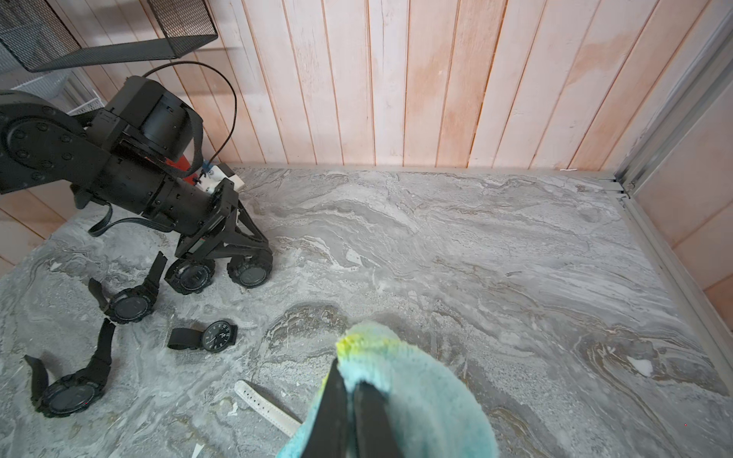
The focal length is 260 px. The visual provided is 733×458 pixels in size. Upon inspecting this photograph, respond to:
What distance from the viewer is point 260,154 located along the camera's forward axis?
66.5 centimetres

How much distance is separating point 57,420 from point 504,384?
0.56m

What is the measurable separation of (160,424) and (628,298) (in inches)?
23.94

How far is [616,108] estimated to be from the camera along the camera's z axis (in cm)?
41.7

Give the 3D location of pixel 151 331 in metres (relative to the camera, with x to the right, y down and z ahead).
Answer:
(-0.307, 0.151, 0.393)

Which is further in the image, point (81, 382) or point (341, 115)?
point (341, 115)

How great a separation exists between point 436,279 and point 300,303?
8.17 inches

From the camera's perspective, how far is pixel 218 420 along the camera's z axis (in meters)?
0.30

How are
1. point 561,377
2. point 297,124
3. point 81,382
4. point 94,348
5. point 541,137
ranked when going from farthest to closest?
point 297,124 > point 541,137 > point 94,348 > point 81,382 > point 561,377

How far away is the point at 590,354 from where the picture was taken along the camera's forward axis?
298 millimetres

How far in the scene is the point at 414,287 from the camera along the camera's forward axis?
0.38 m

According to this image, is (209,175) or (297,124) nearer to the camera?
(209,175)

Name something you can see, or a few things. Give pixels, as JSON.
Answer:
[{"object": "teal cloth", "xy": [416, 396]}]

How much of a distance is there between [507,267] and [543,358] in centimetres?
11.9

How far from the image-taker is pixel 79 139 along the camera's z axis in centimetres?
21.6

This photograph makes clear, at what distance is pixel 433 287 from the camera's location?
37.6cm

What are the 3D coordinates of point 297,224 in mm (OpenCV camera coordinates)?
(-104, -2, 495)

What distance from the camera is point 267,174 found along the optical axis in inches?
24.33
